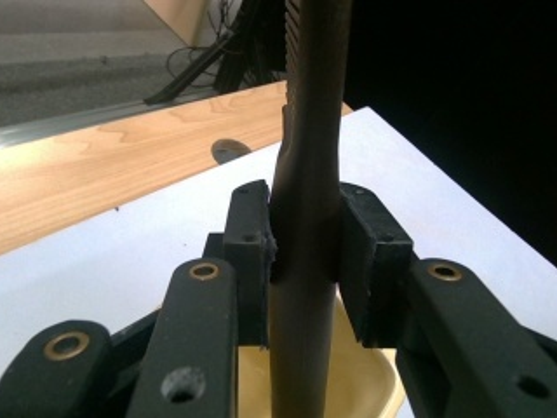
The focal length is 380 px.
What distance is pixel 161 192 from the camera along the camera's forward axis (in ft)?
0.981

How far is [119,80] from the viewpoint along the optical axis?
138.8 centimetres

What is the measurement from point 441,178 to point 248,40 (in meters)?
1.126

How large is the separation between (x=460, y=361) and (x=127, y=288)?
22.5 cm

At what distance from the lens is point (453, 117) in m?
1.056

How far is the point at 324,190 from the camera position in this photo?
0.089m

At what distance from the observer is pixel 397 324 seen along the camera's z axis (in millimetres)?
81

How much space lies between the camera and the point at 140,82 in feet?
4.690

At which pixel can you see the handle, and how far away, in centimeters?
(310, 175), 8.7 centimeters

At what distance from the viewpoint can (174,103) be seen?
1.404m

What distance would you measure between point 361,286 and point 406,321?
1.1 centimetres

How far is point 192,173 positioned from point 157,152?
3.8 cm

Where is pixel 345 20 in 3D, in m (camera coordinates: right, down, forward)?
(0.014, -0.039, 0.077)

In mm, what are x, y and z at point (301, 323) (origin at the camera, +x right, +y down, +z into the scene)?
(6, 30, 99)

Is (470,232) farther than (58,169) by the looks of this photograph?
Yes

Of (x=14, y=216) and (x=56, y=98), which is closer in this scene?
(x=14, y=216)

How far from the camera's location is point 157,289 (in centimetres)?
24.8

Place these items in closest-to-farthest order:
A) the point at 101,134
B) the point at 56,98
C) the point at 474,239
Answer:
the point at 101,134 → the point at 474,239 → the point at 56,98
